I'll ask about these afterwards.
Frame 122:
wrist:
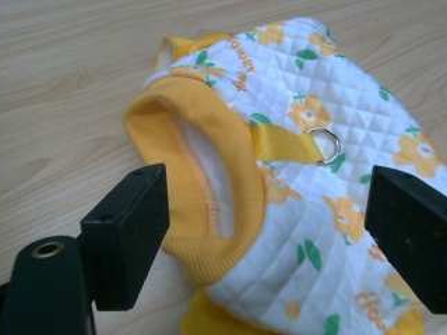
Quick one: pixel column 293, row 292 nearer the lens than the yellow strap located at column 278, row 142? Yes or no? yes
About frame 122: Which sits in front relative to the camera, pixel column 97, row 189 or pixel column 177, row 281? pixel column 177, row 281
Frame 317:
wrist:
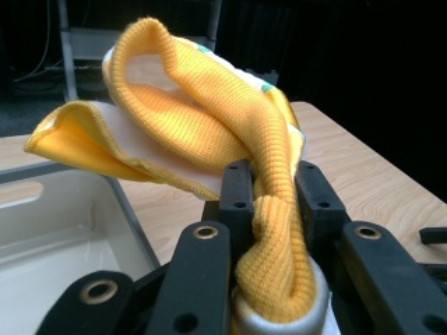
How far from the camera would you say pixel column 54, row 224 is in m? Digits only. 0.305
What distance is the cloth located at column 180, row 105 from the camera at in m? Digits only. 0.121
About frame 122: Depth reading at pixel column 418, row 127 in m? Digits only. 0.167
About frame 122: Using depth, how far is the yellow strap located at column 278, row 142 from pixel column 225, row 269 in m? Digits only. 0.073
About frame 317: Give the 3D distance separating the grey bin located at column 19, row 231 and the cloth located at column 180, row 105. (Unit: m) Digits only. 0.256
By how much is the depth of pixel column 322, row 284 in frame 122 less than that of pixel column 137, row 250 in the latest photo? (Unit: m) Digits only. 0.118
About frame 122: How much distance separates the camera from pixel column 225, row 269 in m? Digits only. 0.115
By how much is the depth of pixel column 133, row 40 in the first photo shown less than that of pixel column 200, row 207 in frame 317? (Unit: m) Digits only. 0.139
